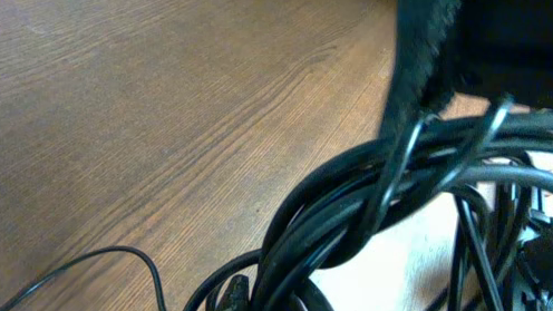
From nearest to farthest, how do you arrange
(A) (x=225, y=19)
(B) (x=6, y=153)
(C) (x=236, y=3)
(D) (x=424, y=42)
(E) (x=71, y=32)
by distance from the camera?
(D) (x=424, y=42), (B) (x=6, y=153), (E) (x=71, y=32), (A) (x=225, y=19), (C) (x=236, y=3)

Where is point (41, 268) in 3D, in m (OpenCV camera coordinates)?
(-0.158, 0.076, 0.236)

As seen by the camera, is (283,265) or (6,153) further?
(6,153)

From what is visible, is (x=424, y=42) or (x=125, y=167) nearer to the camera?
(x=424, y=42)

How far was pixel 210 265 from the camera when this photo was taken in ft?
0.94

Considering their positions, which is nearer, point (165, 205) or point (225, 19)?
point (165, 205)

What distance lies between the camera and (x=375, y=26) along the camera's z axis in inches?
26.65

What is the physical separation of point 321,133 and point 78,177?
0.869ft

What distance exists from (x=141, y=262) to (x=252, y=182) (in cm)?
12.8

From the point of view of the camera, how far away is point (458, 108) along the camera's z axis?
631 mm

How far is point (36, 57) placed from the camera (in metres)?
0.33

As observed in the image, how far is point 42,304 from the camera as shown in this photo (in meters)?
0.23

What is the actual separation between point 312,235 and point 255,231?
24.6cm

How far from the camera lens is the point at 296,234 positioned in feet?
0.28

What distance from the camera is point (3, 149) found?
27.1 cm

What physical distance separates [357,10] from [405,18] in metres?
0.62

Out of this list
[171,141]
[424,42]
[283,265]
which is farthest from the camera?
[171,141]

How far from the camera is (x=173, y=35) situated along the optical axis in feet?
1.41

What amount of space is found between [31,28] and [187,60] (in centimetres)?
15.2

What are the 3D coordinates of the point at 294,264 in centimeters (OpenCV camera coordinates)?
(0.4, 2.5, 8.2)

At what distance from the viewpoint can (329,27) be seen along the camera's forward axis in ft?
1.97

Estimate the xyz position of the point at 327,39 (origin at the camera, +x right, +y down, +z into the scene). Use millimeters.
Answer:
(79, -180, 572)

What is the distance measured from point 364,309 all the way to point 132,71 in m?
0.32
